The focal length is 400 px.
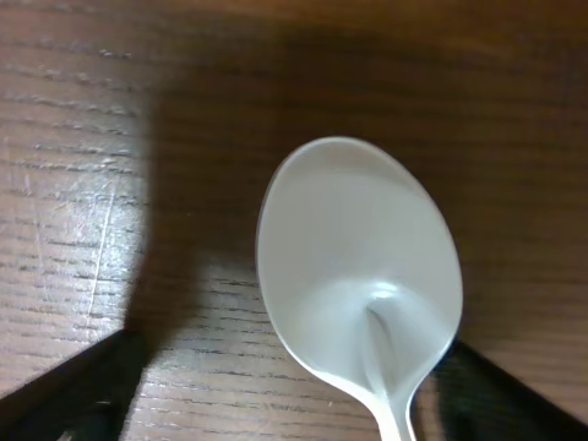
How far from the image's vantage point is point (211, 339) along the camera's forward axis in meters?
0.10

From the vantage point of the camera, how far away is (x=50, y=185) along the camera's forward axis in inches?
3.17

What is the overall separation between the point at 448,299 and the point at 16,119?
9.4 centimetres

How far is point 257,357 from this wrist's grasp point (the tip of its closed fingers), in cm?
0.7

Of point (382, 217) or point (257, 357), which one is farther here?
point (257, 357)

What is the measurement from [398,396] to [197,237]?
5.6 cm

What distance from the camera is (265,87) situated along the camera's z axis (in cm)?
7.3

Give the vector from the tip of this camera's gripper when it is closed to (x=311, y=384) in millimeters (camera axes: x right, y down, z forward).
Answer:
(7, 7, 7)

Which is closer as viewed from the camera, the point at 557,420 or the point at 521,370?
the point at 557,420

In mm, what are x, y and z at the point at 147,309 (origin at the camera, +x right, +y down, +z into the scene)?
(-34, 21, 93)

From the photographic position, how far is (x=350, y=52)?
7.1cm

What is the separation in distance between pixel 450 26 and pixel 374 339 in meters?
0.06

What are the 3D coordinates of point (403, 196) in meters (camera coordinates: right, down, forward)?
(0.021, -0.005, 0.076)

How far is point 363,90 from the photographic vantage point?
7.3 cm

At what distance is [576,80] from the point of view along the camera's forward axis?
7.3 centimetres

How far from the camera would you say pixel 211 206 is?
8.2 cm

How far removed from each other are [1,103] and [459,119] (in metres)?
0.09

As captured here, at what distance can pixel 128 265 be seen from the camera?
8.8cm

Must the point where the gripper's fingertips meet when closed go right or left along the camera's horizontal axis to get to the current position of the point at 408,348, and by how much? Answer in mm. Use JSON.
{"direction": "right", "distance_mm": 27}

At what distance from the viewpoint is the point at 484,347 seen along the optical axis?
9.7 centimetres

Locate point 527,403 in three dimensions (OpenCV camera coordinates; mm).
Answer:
(37, 29, 63)

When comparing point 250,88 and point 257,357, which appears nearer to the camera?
point 250,88

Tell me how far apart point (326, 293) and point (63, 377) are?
0.166ft

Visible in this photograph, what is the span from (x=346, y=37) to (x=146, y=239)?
0.187 ft
